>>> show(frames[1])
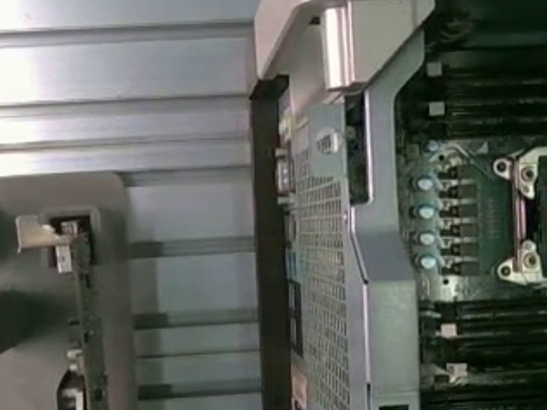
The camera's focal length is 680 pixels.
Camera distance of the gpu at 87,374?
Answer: 28.7cm
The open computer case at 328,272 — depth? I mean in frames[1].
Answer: 26.8cm
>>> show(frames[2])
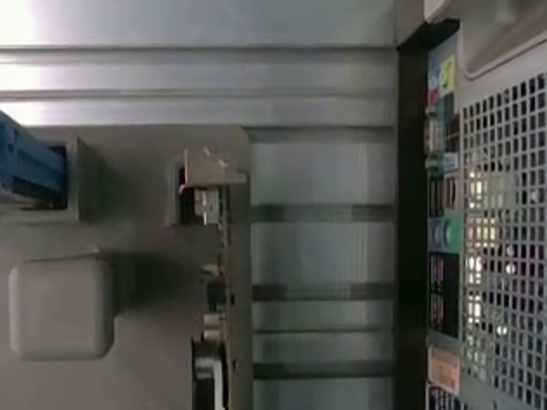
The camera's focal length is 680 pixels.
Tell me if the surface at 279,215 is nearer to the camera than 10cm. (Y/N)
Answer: N
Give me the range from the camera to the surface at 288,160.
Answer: 34.7cm
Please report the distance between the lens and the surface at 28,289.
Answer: 18.9cm
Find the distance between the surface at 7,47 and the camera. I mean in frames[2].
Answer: 33.5cm
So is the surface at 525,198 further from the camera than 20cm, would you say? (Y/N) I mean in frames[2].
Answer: Y
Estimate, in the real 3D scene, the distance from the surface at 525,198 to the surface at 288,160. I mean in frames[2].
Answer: 13.1cm
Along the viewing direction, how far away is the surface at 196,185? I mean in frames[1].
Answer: 37.7cm
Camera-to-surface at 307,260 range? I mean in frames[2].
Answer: 34.7cm
